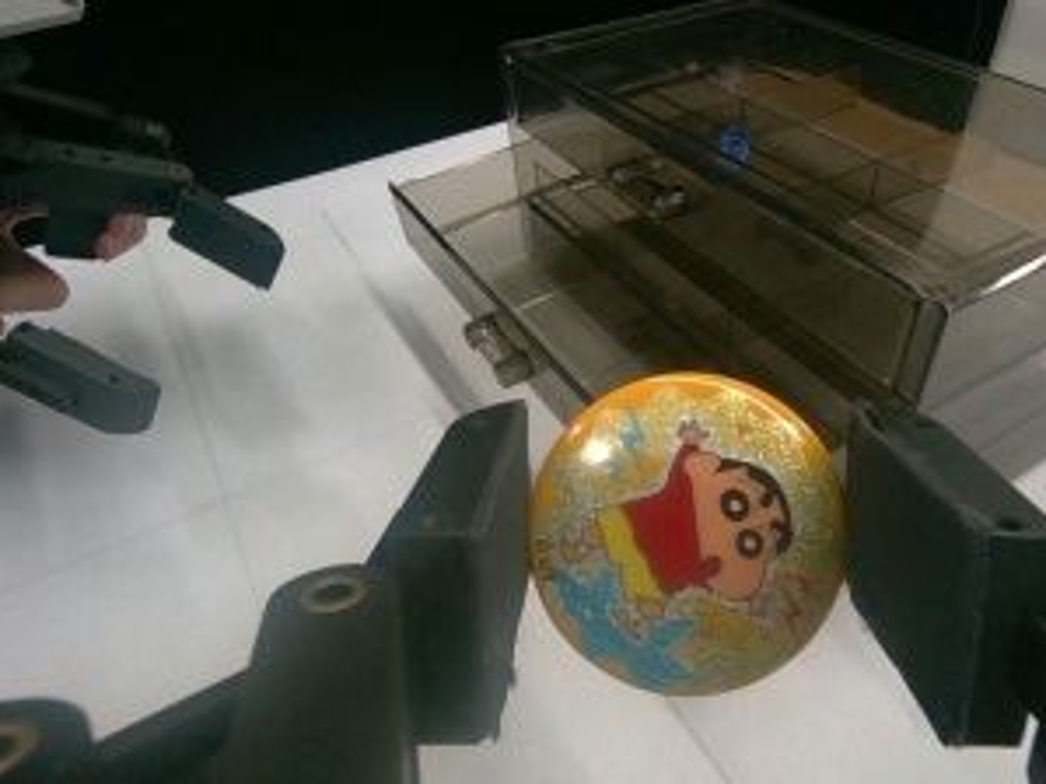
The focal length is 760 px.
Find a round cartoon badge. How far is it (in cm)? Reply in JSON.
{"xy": [687, 502], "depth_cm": 8.7}
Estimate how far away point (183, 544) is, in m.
0.261
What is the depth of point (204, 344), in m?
0.345
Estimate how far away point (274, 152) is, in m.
0.856
